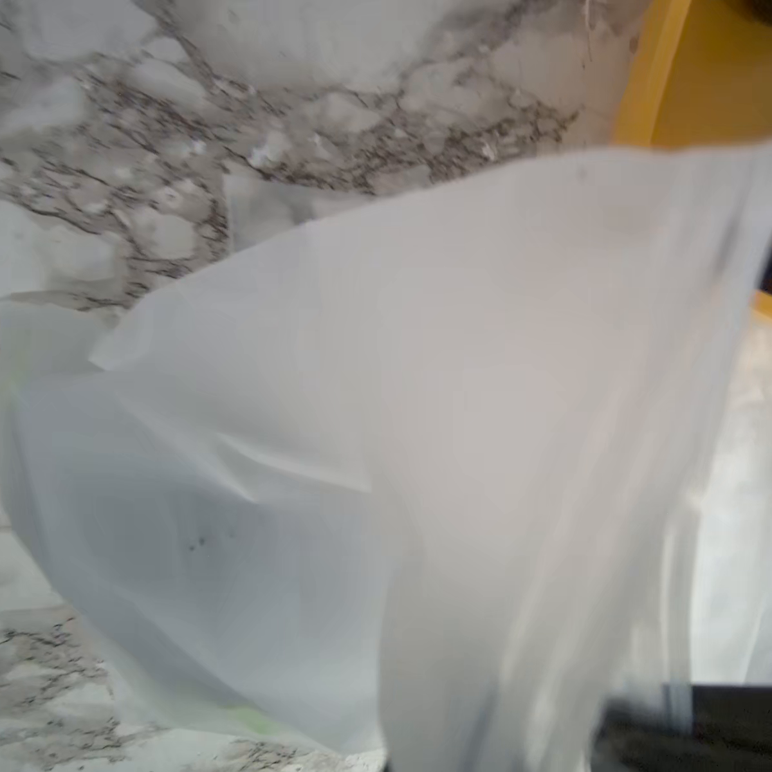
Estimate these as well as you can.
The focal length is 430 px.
Which direction should the gripper move sideways to give the yellow bin at 733,78 a wide berth?
A: right B: left
=> B: left
Would the fingertips stop short of being level with the yellow bin at 733,78 if the gripper moved 400 millimetres the way it points?
A: Yes B: No
=> B: No
